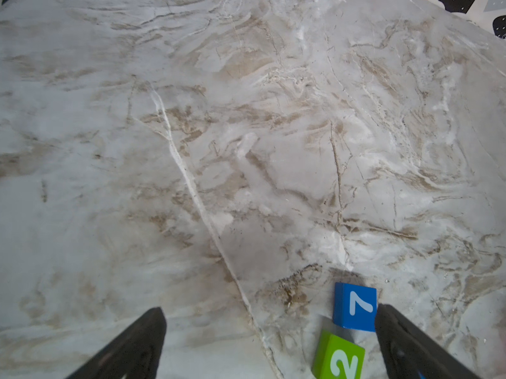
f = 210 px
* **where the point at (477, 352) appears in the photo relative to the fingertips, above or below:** Below
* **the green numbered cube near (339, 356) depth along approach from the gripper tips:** 1 inch
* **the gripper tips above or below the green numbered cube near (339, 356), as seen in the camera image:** Above
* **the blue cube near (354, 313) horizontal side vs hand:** Right
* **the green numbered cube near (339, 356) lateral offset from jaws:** Right by 2 inches
